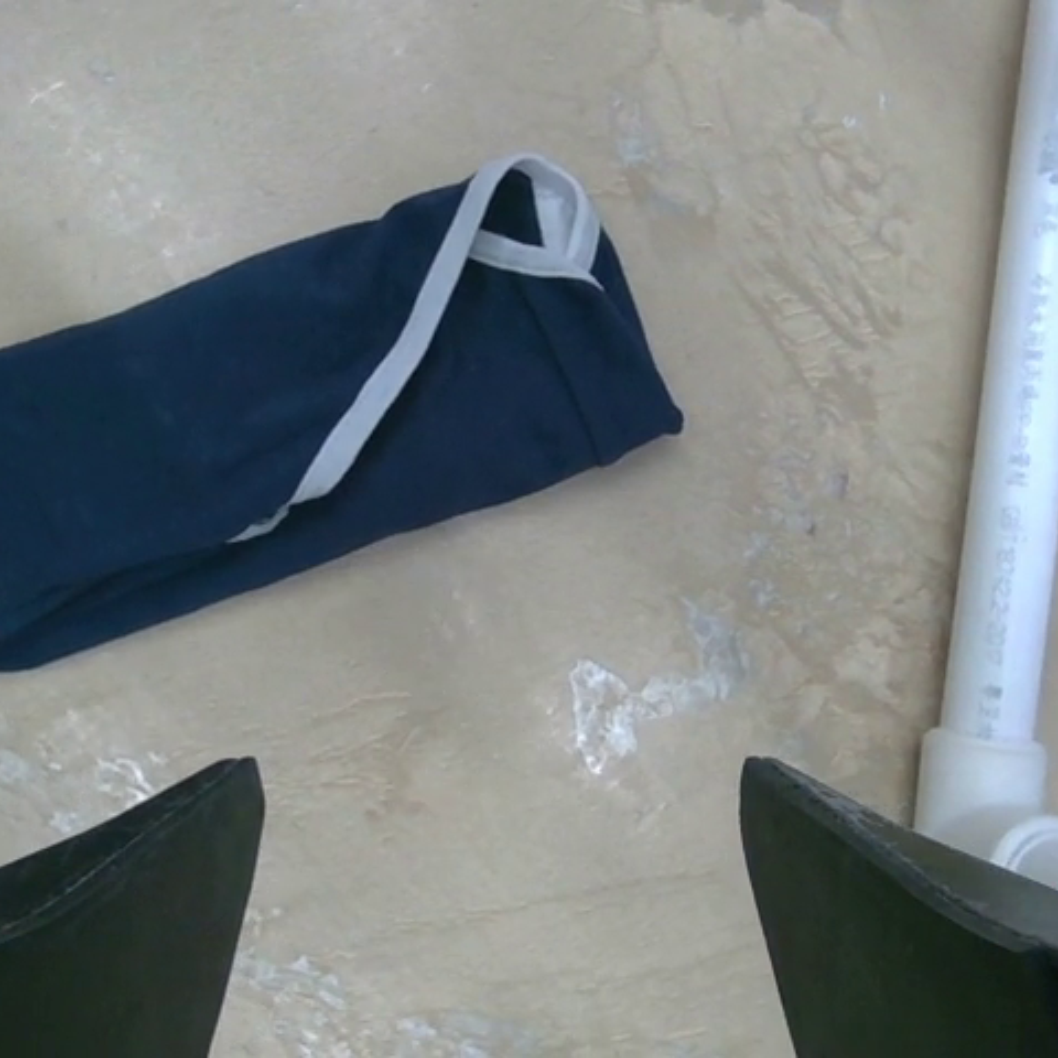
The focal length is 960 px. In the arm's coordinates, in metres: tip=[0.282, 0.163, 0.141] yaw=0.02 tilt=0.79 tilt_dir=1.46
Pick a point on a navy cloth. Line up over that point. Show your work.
Navy cloth: at (109, 441)
Spot straight below the gripper: (440, 685)
Error right in the picture ≈ -0.086 m
Error up in the picture ≈ 0.066 m
Picture right, in the arm's axes = (cos(yaw), sin(yaw)) = (cos(0.02), sin(0.02)) = (1.000, 0.020)
Picture up, in the arm's axes = (-sin(yaw), cos(yaw)) = (-0.020, 1.000)
Move = error right * picture right + error up * picture up = -0.086 * (1.000, 0.020) + 0.066 * (-0.020, 1.000) = (-0.087, 0.064) m
Target = tip + move = (0.282, 0.163) + (-0.087, 0.064) = (0.195, 0.227) m
Distance to move = sqrt((-0.087)^2 + 0.064^2) = 0.108 m
Lined up to begin with (within 0.02 m)? 0.108 >= 0.02, so no
